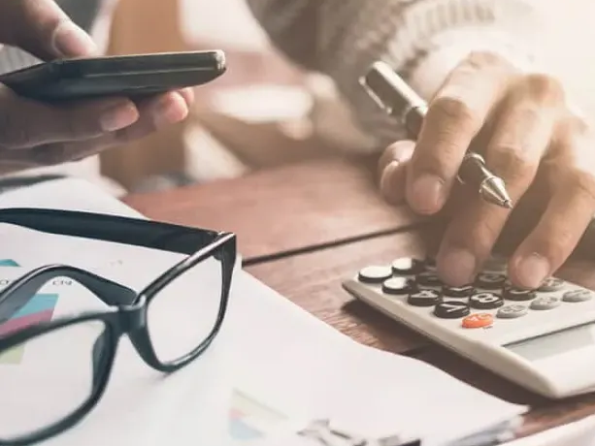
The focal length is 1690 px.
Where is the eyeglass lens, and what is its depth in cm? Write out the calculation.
Location: (185, 311)
Opposite edges: (158, 360), (216, 259)
Size in the image = sqrt((216 - 158)^2 + (360 - 259)^2) = 116 px
Physical size ≈ 4.3 cm
Depth = focal length * physical size / size in the image = 1690 * 4.3 / 116 = 62.6 cm
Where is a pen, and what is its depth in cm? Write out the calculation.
Location: (413, 119)
Opposite edges: (367, 71), (511, 207)
Size in the image = sqrt((511 - 367)^2 + (207 - 71)^2) = 198 px
Physical size ≈ 9.0 cm
Depth = focal length * physical size / size in the image = 1690 * 9.0 / 198 = 76.8 cm
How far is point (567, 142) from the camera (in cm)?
72.8
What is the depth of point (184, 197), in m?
0.784
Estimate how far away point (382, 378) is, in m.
0.591
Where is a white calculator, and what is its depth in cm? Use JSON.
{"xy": [529, 327], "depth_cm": 61.7}
